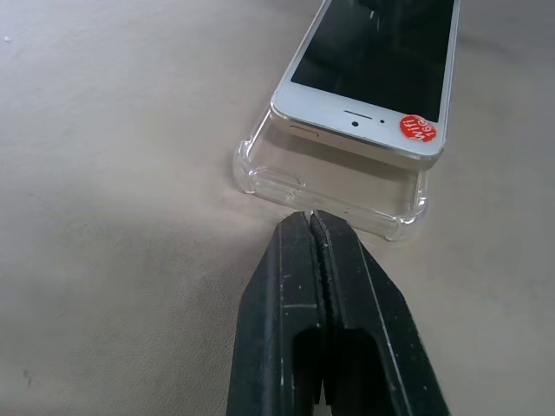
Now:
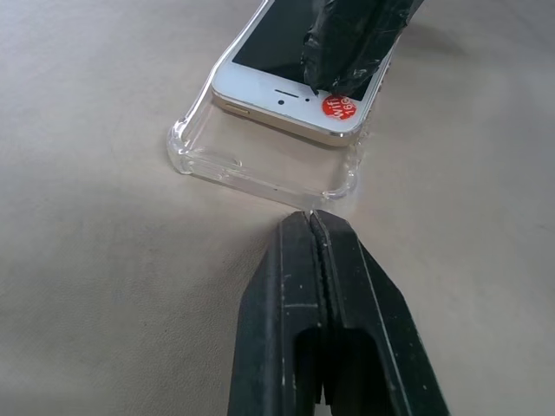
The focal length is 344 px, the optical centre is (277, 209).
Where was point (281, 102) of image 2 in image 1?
[355, 124]
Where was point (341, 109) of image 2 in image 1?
[420, 131]
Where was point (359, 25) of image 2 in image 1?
moved
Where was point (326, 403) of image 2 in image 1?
on the gripper
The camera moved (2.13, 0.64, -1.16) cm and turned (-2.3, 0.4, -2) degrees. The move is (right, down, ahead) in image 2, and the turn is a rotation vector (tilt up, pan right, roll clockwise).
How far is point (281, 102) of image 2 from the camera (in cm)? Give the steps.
Same point in image 1: (355, 124)
Lens distortion: small
Corrected for the turn = (355, 124) rotated by (2.3, -0.4, 2) degrees = (356, 112)
Parallax in x = 356 − 281 = 75 px
Pixels from centre = 356 − 277 = 79 px
Depth = (focal length × move right − pixels from centre × move ahead) ÷ parallax = (344 × 2.13 − 79 × (-1.16)) ÷ 75 = (732.72 − (-91.64)) ÷ 75 = 824.36 ÷ 75 = 11.0 cm
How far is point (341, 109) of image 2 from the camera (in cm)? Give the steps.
Same point in image 1: (420, 131)
Lens distortion: small
Corrected for the turn = (420, 131) rotated by (2.3, -0.4, 2) degrees = (421, 122)
Parallax in x = 421 − 341 = 80 px
Pixels from centre = 421 − 277 = 144 px
Depth = (focal length × move right − pixels from centre × move ahead) ÷ parallax = (344 × 2.13 − 144 × (-1.16)) ÷ 80 = (732.72 − (-167.04)) ÷ 80 = 899.76 ÷ 80 = 11.2 cm
